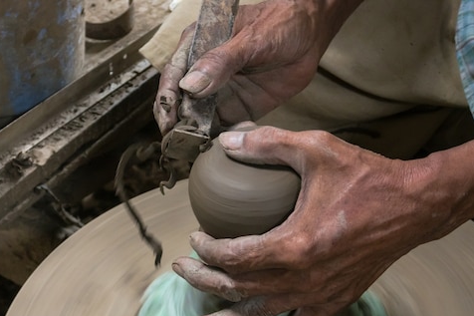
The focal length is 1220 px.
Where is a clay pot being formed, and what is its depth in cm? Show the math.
Location: (240, 194)
Edge pixels: (188, 186), (296, 201)
Apparent size = sqrt((296 - 188)^2 + (201 - 186)^2) = 109 px
Physical size: about 6.5 cm
Depth = focal length * physical size / apparent size = 1220 * 6.5 / 109 = 72.8 cm
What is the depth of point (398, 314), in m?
0.86
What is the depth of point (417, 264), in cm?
90.2
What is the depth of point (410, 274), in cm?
89.4
